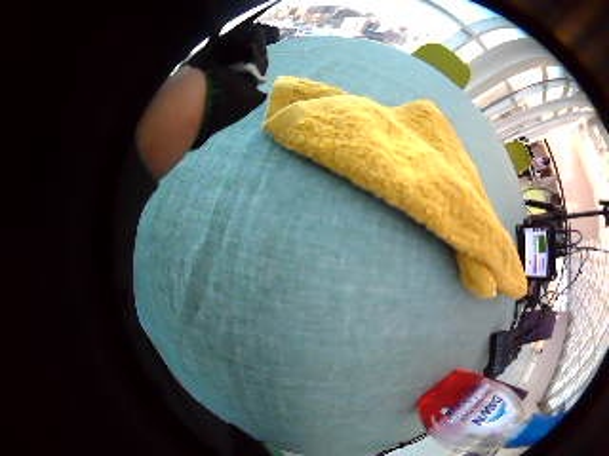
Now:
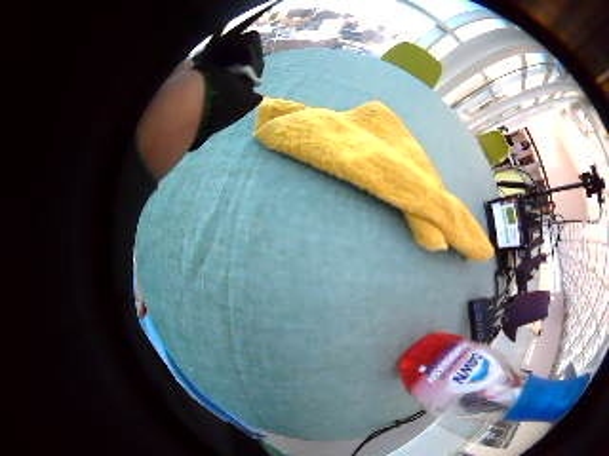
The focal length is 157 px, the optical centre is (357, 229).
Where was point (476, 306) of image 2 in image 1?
[499, 339]
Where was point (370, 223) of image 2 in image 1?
[418, 264]
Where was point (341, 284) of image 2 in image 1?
[377, 340]
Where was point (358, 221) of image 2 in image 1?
[405, 262]
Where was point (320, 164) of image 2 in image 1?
[366, 182]
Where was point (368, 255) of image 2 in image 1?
[411, 305]
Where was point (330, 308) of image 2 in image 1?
[361, 365]
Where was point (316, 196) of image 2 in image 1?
[354, 228]
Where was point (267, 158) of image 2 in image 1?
[282, 163]
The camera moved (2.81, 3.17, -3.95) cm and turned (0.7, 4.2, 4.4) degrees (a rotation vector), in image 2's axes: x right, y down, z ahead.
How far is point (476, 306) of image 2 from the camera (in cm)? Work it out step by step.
Match in image 1: (499, 339)
Lens distortion: too large to triangulate
Estimated depth ≈ 18.8 cm
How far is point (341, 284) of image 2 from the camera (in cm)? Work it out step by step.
Match in image 1: (377, 340)
Lens distortion: too large to triangulate
Estimated depth ≈ 13.3 cm
